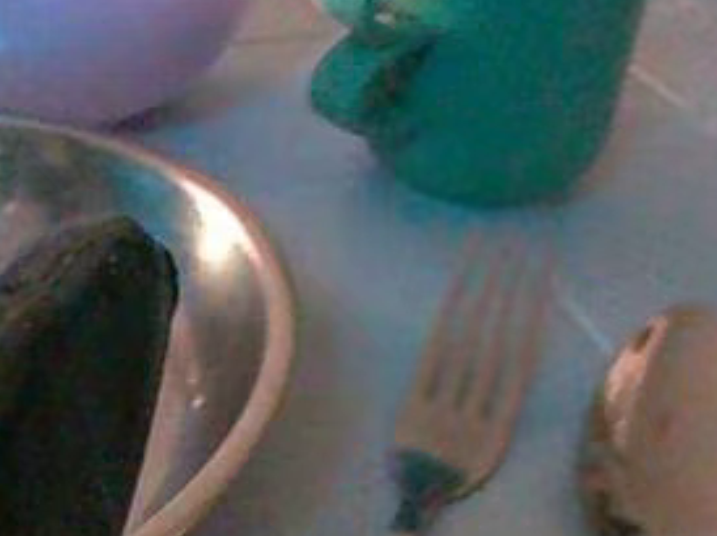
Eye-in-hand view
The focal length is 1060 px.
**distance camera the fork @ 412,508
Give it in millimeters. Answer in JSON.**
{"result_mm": 198}

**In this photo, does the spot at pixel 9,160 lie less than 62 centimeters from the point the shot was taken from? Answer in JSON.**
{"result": true}

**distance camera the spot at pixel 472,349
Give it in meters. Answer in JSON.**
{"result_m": 0.238}

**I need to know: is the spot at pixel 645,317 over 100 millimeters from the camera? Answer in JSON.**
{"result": true}

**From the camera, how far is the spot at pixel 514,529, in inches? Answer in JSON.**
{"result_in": 7.7}

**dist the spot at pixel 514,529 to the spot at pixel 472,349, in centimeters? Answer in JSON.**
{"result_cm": 5.2}

